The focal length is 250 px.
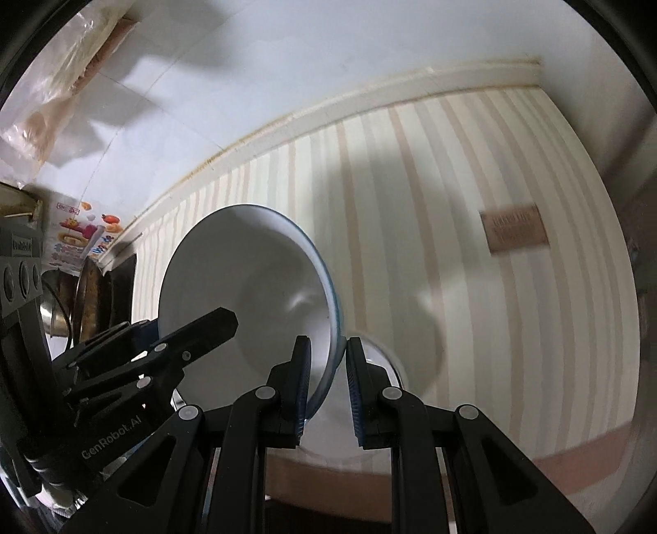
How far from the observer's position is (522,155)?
20.9cm

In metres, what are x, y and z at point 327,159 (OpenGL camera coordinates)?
(-0.005, 0.164, -0.324)

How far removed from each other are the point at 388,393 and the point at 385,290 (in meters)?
0.189

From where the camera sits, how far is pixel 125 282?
575 millimetres

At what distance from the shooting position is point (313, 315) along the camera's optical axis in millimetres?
167

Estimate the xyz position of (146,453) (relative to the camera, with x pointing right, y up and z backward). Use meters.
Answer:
(-0.051, -0.048, -0.043)

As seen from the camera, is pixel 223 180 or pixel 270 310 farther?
pixel 223 180

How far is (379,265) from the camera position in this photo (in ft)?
0.879

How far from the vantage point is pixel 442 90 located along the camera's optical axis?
256 millimetres

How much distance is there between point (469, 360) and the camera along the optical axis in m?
0.210

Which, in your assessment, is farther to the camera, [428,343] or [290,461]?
[290,461]

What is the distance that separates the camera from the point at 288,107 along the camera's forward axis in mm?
308

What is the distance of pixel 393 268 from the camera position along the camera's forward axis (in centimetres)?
26.0

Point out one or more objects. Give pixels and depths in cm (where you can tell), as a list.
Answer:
- printed packet (78, 234)
- brown label (513, 228): 20.9 cm
- plain white dish (329, 436): 24.9 cm

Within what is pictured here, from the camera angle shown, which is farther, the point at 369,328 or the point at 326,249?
the point at 326,249

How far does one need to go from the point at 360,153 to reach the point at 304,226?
12.3 centimetres

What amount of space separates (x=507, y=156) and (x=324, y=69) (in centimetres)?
25.0

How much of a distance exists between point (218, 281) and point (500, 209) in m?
0.272
